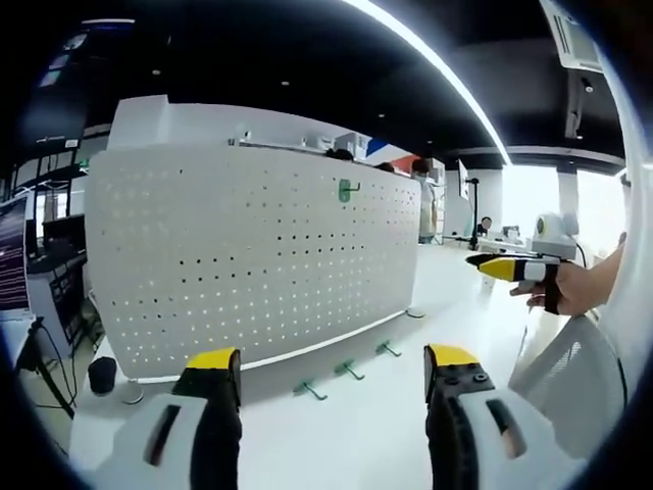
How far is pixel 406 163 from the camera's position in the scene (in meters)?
4.374

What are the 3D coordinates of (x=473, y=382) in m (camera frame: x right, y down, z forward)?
(0.060, 0.055, 0.062)

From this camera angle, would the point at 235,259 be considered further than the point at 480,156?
No

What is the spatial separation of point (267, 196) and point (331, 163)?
0.437ft

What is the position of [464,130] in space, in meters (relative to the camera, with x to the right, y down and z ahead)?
(2.574, -2.272, 3.068)

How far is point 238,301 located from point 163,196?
0.194 meters

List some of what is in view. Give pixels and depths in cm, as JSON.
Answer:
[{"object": "white table", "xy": [378, 429], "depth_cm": 20.8}]

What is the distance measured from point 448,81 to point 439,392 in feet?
8.829

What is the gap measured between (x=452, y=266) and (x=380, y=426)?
1.139 m

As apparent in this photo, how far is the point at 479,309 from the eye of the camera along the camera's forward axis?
55.2 centimetres

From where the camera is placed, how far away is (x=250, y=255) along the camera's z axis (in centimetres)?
31.2

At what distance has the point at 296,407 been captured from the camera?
9.83 inches

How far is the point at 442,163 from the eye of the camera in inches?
182.93

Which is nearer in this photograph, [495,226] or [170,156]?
[170,156]

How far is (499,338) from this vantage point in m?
0.379

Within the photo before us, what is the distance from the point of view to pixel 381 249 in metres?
0.478

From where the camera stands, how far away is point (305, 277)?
37.4cm

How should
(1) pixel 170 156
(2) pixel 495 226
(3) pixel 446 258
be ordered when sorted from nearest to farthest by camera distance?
(1) pixel 170 156
(3) pixel 446 258
(2) pixel 495 226
